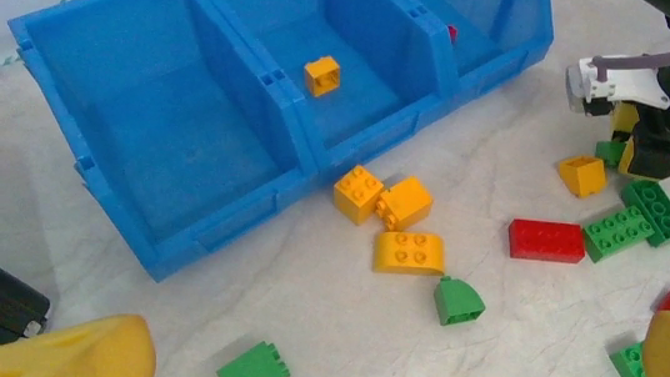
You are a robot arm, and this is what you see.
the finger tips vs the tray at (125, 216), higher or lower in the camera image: Lower
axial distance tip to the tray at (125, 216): 22.0 cm
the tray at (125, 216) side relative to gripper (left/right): Left
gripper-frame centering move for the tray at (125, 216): 18.7 cm left; 11.6 cm down
